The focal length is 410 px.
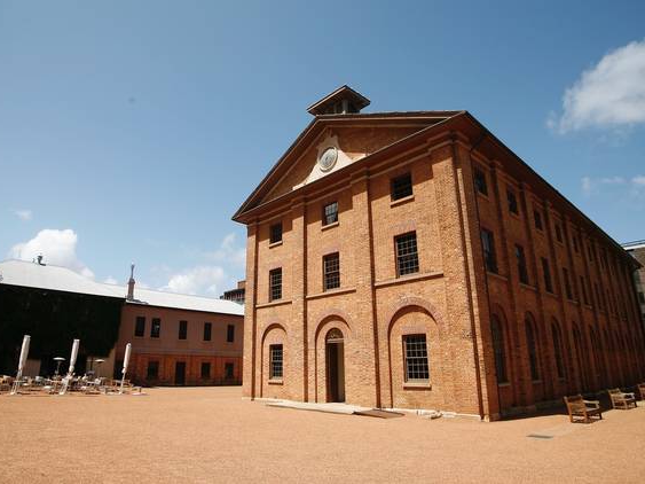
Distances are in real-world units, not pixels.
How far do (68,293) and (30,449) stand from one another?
2770 centimetres

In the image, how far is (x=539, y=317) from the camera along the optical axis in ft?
61.1

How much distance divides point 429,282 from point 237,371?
29288mm

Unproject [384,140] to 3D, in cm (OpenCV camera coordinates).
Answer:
(280, -463, 1872)

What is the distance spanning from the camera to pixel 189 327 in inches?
1479

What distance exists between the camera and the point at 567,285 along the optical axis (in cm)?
2353

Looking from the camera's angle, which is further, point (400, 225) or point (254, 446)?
point (400, 225)

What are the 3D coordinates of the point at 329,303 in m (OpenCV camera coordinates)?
(0.30, 2.86, 19.06)

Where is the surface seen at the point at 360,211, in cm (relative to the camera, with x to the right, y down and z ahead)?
(170, -138, 1861)

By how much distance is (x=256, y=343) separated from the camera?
22.4 meters

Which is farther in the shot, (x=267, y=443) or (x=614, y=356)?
(x=614, y=356)

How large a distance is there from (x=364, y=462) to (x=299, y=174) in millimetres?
17238

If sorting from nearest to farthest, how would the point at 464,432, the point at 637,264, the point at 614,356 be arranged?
the point at 464,432, the point at 614,356, the point at 637,264

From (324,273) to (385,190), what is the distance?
4.99 meters

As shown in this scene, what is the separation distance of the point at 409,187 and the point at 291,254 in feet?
24.4

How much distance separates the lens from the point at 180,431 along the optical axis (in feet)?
34.2

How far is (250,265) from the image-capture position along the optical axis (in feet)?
79.3

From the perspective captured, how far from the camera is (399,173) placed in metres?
17.9

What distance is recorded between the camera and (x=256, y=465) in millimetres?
7150

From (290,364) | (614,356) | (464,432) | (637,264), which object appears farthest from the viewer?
(637,264)

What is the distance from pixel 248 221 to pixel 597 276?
79.4 feet

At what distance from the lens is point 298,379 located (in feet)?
63.7

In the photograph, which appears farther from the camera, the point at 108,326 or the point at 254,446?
the point at 108,326
